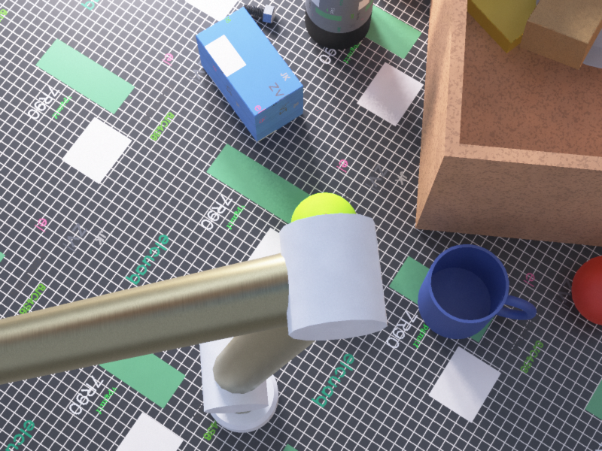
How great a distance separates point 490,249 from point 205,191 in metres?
0.315

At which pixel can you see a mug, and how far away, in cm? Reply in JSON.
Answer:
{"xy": [467, 292], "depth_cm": 104.9}

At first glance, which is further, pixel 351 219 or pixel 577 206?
pixel 577 206

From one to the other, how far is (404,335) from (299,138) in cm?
24.7

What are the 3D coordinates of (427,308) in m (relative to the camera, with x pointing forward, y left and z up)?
(1.002, -0.127, -0.084)

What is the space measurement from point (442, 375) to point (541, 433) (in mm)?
115

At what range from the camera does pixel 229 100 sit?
110.4 centimetres

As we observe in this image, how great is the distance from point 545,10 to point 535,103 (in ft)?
0.367

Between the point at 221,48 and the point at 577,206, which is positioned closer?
the point at 577,206

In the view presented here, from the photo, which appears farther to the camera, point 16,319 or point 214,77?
point 214,77

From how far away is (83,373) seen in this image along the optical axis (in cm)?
102.6

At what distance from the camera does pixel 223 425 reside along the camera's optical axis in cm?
98.7

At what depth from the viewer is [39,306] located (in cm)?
104.7

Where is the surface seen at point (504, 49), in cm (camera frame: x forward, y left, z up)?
(112.8, -23.1, 20.1)

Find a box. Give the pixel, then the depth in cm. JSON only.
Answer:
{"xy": [250, 74], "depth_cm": 104.5}

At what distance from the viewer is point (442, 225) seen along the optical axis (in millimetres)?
1052

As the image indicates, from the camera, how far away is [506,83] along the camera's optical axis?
1121 millimetres

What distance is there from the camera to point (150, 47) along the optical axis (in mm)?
1135

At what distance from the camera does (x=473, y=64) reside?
1.127 meters
